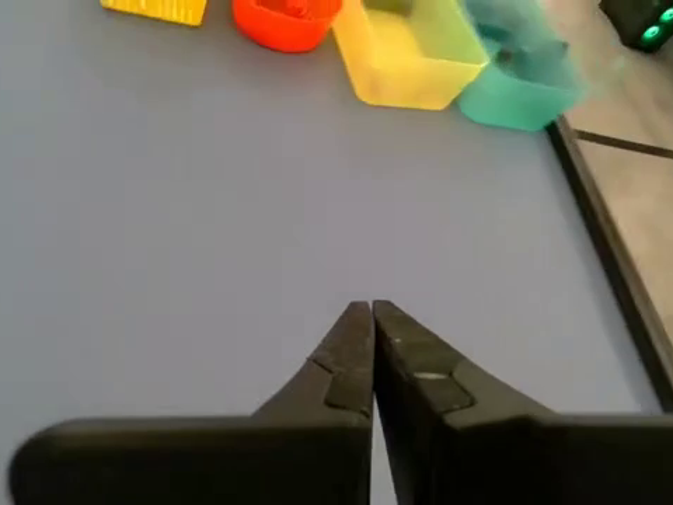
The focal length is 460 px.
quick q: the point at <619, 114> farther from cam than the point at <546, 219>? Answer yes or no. Yes.
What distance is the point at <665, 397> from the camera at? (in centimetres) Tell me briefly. About 38.5 centimeters.
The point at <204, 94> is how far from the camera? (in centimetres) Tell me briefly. About 39.8 centimeters.
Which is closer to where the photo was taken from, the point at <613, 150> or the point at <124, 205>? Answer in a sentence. The point at <124, 205> is closer.
